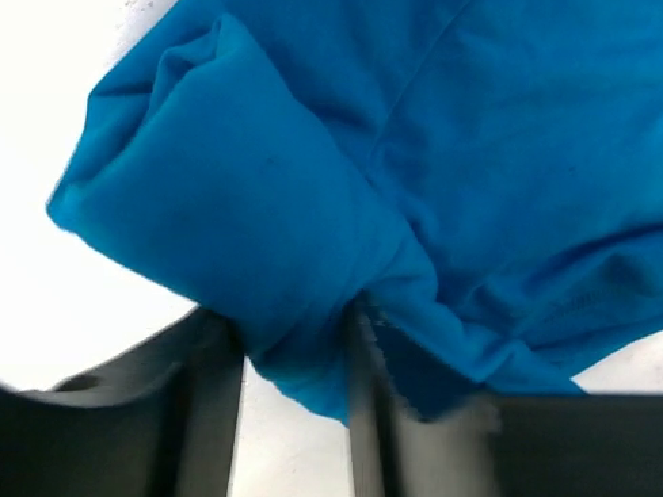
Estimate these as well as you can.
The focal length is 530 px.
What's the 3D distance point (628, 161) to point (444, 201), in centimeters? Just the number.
6.0
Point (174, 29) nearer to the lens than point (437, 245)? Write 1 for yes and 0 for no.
1
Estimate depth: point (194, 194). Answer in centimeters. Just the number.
11.1
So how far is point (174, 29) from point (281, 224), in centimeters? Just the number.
5.2
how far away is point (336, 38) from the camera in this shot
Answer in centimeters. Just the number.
13.1
